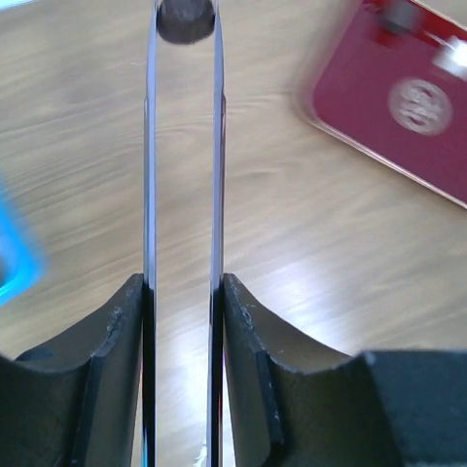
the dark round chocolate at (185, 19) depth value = 15.5 centimeters
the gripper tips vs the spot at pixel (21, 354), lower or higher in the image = higher
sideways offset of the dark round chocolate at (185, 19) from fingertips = right 0.2 centimeters
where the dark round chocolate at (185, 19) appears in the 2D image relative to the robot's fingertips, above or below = above
